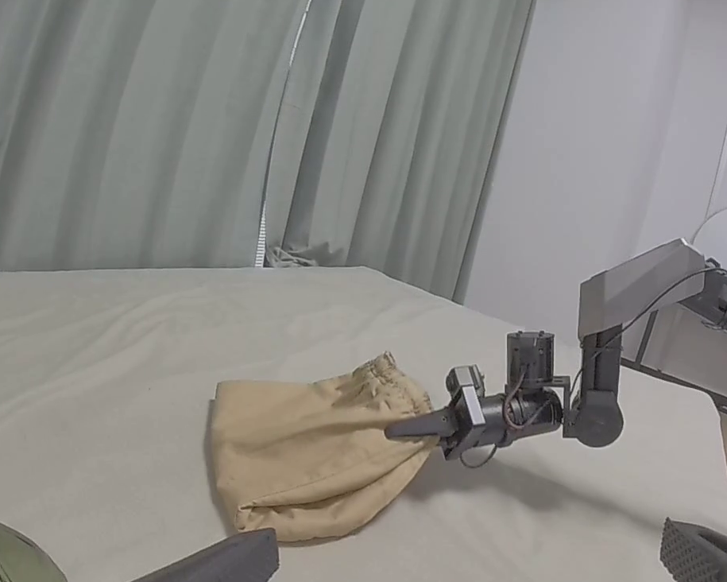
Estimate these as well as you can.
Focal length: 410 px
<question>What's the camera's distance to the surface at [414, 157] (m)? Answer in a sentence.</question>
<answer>The surface at [414, 157] has a depth from the camera of 1.91 m.</answer>
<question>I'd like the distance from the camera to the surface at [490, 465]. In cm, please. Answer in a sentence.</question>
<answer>The surface at [490, 465] has a depth from the camera of 50 cm.</answer>
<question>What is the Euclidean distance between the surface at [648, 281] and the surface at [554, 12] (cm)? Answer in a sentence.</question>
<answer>Measured in 3D, the distance from the surface at [648, 281] to the surface at [554, 12] is 242 cm.</answer>
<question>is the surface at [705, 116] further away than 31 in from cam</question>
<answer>yes</answer>
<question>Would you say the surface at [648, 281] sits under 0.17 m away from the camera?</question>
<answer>no</answer>
